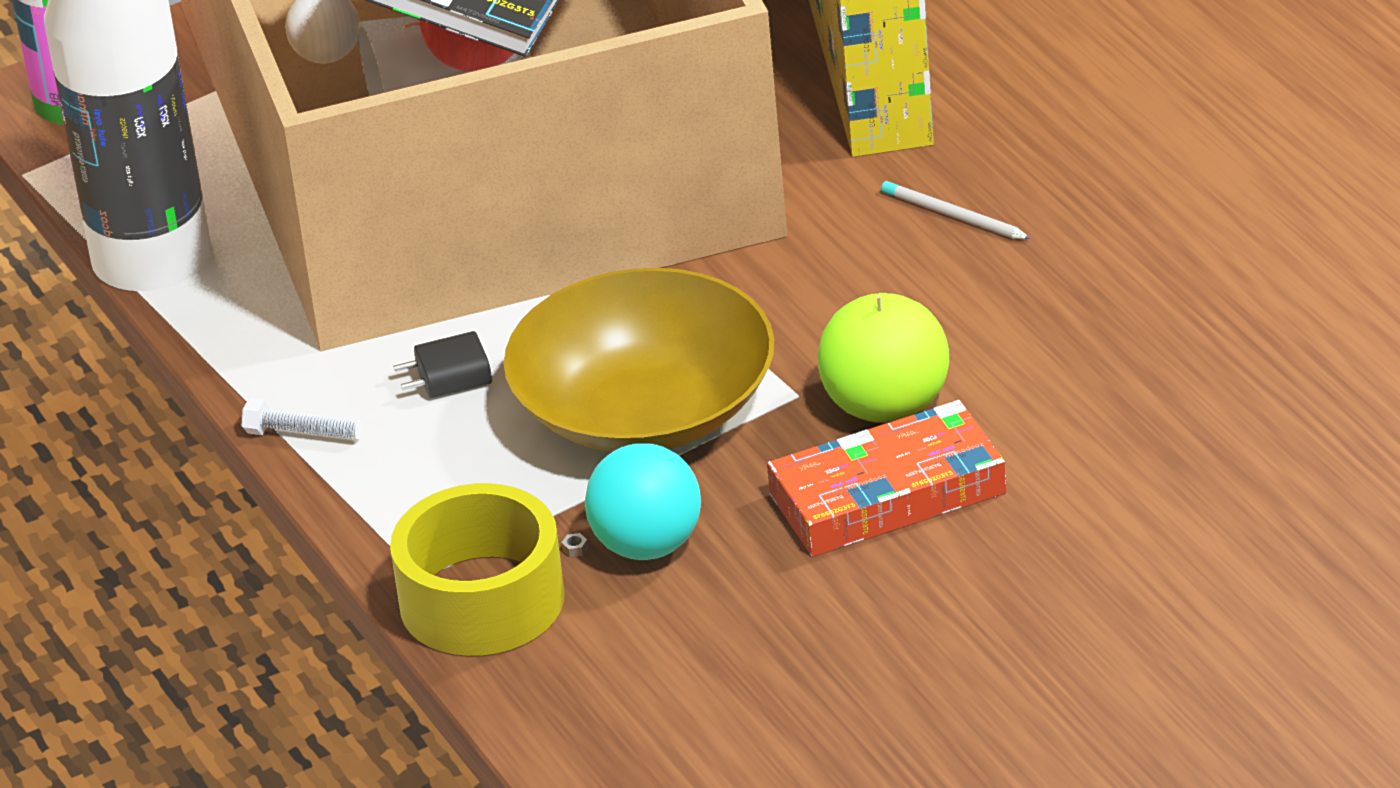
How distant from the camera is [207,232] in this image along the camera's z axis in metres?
3.20

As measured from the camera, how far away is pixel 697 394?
3.05 m

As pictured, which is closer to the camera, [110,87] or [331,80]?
[110,87]

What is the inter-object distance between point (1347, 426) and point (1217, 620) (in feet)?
0.61

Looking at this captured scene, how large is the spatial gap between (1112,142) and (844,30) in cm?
19.1

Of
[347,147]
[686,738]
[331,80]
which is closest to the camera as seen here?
[686,738]

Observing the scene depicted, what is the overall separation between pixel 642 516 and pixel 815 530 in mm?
102

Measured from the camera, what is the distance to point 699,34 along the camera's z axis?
306.1 centimetres

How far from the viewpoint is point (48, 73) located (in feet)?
10.84

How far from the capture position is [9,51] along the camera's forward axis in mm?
4697

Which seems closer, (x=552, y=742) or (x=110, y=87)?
(x=552, y=742)

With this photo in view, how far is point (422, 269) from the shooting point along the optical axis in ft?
10.19

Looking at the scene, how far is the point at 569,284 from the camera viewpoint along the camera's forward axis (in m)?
3.15

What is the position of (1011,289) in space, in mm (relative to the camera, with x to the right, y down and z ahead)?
(190, -64, 3114)

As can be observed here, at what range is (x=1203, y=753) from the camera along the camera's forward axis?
9.130 ft

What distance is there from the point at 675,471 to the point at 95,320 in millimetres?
1546

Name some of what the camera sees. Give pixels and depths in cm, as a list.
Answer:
- plug [449,365]: 306.6 cm
- bolt [298,422]: 304.7 cm

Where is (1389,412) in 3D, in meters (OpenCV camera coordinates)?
(0.405, 0.011, 2.994)
